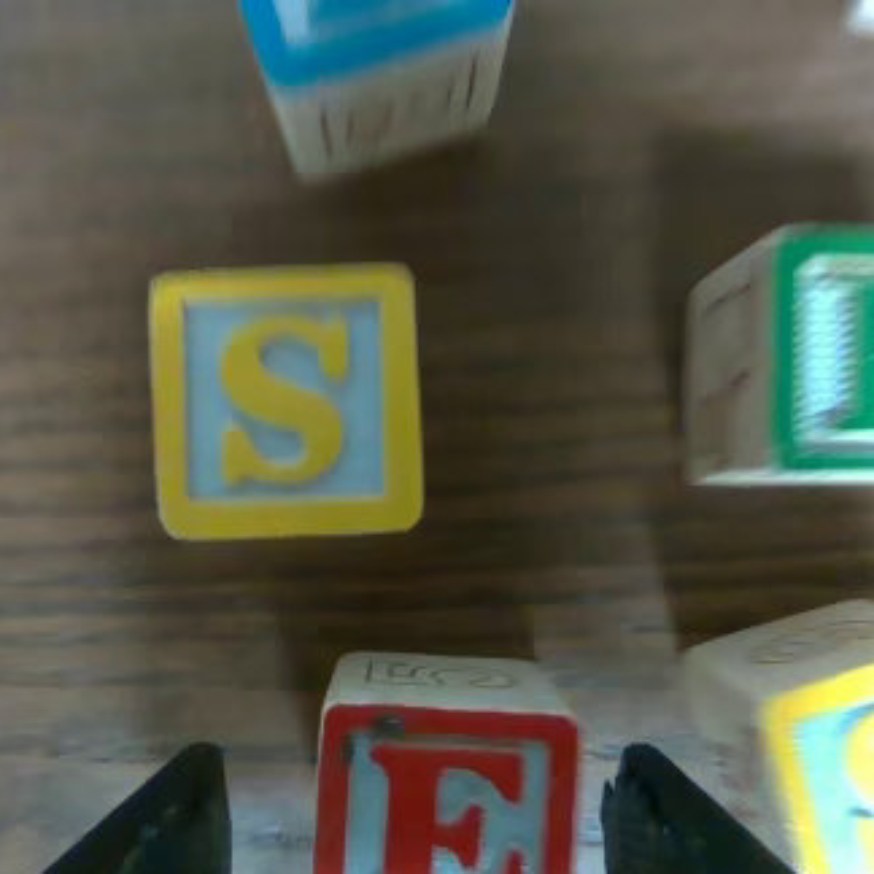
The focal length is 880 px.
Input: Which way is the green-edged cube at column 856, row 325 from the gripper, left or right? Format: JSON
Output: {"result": "right"}
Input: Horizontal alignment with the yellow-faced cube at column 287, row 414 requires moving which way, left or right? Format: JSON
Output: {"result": "left"}
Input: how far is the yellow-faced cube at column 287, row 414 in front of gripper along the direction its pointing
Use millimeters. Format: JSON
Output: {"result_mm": 22}
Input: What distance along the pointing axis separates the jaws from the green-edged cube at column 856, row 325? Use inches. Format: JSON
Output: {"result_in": 1.1}
